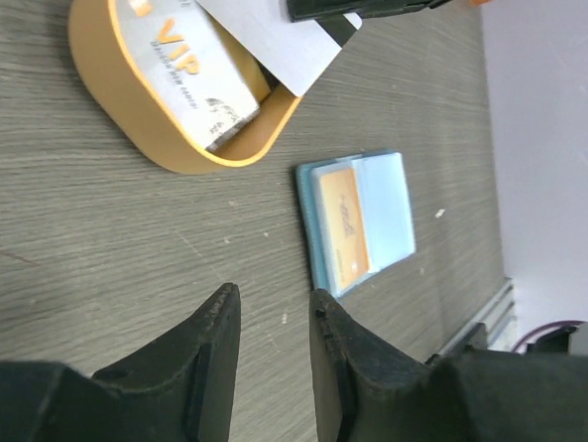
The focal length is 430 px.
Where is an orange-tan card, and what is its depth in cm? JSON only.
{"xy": [339, 189], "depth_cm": 32.1}
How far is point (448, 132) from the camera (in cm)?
54.9
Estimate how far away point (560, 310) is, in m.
0.719
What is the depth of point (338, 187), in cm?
31.9
